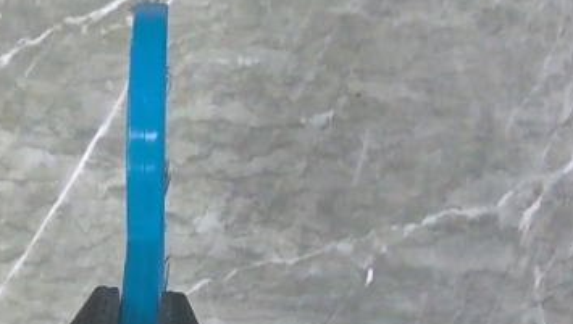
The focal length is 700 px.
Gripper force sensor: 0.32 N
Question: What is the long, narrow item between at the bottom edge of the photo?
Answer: Two dark gripper jaws

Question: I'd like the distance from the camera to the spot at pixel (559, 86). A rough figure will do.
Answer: Approx. 40 cm

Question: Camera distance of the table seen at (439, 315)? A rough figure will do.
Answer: Approx. 38 cm

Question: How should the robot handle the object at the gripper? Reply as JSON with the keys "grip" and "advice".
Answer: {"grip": "gentle but firm", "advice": "Keep it steady between the jaws and move slowly so it doesn't slip or twist."}

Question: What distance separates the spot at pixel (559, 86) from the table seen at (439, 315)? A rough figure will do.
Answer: Approx. 14 cm

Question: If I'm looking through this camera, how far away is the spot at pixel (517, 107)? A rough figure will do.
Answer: Approx. 39 cm

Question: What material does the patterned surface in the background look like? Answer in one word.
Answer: Marble

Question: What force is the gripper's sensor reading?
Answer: 0.32 N

